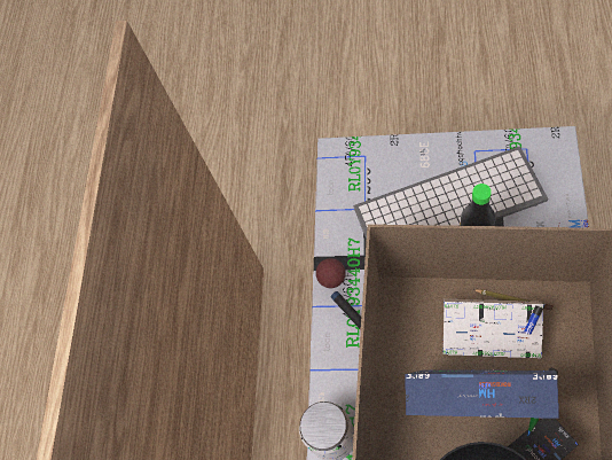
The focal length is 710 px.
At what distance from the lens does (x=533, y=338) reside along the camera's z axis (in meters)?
1.205

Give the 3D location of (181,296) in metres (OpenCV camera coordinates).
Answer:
(-0.250, 0.135, 1.449)

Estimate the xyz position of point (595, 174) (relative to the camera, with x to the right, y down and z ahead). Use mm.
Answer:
(899, -171, 2169)

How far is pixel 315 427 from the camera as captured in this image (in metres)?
1.132

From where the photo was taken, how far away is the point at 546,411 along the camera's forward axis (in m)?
0.993

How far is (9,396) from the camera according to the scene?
2.157 metres

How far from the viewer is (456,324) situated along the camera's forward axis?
4.030 ft

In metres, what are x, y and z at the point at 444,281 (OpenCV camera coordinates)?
(0.261, 0.097, 1.328)

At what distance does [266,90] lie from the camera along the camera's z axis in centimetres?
250.6

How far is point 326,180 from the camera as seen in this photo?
146.9cm

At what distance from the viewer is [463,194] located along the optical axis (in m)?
1.386

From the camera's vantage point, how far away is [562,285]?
128.8cm
